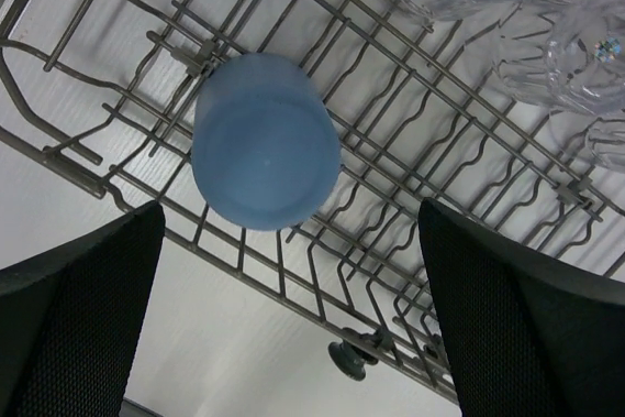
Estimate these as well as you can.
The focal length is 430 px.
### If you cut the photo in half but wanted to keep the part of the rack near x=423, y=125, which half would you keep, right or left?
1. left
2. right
2. right

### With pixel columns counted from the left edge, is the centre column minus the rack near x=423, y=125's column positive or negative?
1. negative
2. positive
1. negative

